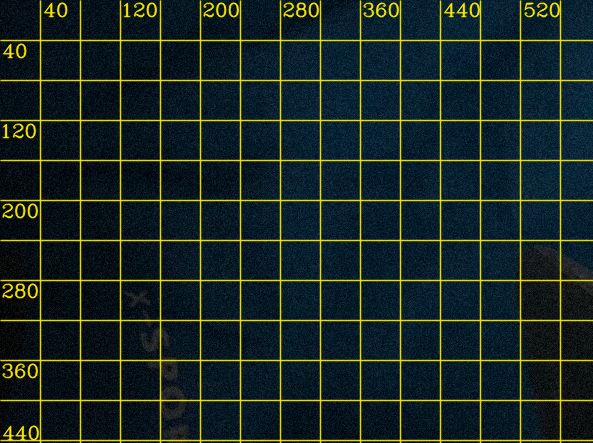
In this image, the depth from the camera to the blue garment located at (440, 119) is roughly 10 inches.
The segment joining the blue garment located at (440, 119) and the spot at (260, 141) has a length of 2 inches.
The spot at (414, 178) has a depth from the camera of 10 inches.
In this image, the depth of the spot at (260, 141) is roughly 10 inches.
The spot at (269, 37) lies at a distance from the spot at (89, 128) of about 2 inches.
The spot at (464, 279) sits 10 inches from the camera.
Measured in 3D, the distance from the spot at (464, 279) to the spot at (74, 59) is 5 inches.
